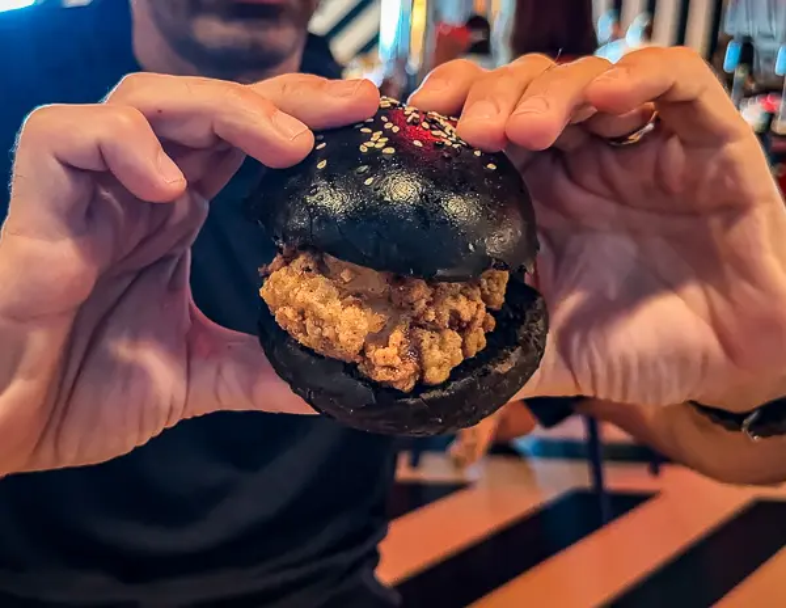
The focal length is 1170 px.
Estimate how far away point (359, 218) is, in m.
0.348
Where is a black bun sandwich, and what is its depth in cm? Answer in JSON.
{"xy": [401, 277], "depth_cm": 37.0}
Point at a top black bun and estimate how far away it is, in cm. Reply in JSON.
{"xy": [402, 201], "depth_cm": 34.7}
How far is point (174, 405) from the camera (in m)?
0.415
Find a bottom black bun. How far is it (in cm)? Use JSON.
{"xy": [422, 402], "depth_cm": 36.0}
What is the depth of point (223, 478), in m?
0.491
